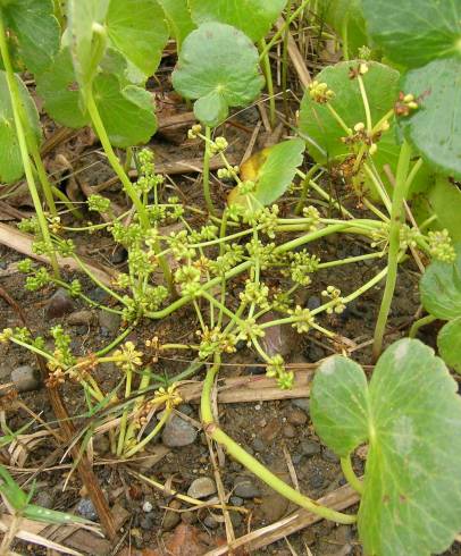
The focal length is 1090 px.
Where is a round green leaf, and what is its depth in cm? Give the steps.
Pixel: (351, 114)
Opposite edges: (327, 163), (375, 61)
Size in the image = √((375 - 327)² + (163 - 61)²) = 113 px
True size ≈ 5.4 cm
Distance = focal length · true size / size in the image = 1090 · 5.4 / 113 = 52.1 cm
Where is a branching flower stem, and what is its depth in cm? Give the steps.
Pixel: (253, 461)
Opposite edges: (201, 401), (350, 523)
Size in the image = √((350 - 201)² + (523 - 401)²) = 193 px
True size ≈ 7.8 cm
Distance = focal length · true size / size in the image = 1090 · 7.8 / 193 = 44.1 cm
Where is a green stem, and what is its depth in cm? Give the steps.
Pixel: (393, 245)
Opposite edges: (375, 359), (407, 143)
Size in the image = √((407 - 375)² + (359 - 143)²) = 218 px
True size ≈ 9.0 cm
Distance = focal length · true size / size in the image = 1090 · 9.0 / 218 = 45.0 cm
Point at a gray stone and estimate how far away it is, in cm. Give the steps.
Pixel: (178, 432)
Opposite edges: (161, 435), (195, 430)
Size in the image = √((195 - 161)² + (435 - 430)²) = 34 px
True size ≈ 1.6 cm
Distance = focal length · true size / size in the image = 1090 · 1.6 / 34 = 51.3 cm
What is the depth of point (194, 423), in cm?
50.2
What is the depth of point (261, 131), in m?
0.639
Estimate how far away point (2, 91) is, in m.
0.540
